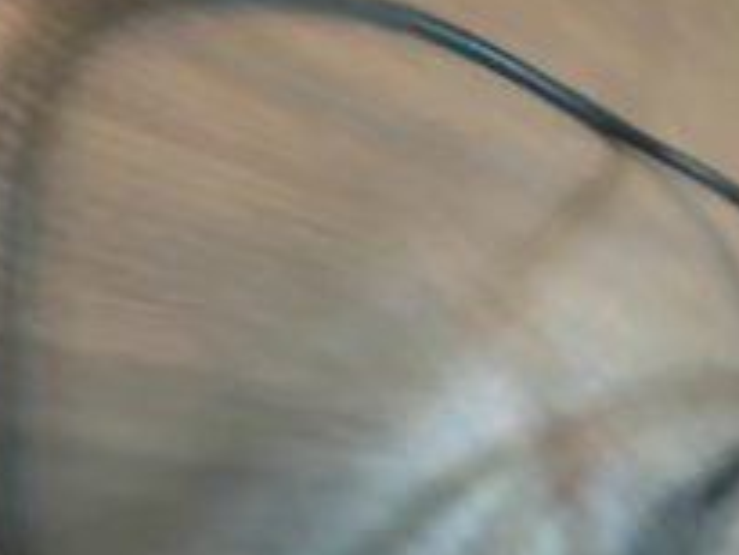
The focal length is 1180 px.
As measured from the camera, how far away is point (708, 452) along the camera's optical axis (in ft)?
0.765

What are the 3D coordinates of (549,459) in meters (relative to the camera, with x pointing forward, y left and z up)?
(0.210, -0.033, -0.033)

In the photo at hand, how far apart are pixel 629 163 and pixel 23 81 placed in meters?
0.108

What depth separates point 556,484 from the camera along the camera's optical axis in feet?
0.693

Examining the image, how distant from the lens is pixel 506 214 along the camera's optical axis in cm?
20.2

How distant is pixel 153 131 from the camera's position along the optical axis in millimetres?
169

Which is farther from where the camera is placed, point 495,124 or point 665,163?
point 665,163

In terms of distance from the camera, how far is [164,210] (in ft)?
0.560

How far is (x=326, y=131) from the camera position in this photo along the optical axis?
18.3 centimetres

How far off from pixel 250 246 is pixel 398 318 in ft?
0.092

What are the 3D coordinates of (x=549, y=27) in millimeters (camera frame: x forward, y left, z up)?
(206, -32, 45)

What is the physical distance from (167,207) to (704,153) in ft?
0.367

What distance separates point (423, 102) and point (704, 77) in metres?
0.069

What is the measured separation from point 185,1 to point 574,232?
8.0 centimetres

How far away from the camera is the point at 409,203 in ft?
0.628

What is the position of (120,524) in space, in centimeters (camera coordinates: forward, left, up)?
(16.9, 3.2, -3.3)

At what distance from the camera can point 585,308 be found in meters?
0.213

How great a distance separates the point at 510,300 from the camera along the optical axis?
0.203 meters

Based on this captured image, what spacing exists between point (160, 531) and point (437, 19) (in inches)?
3.51
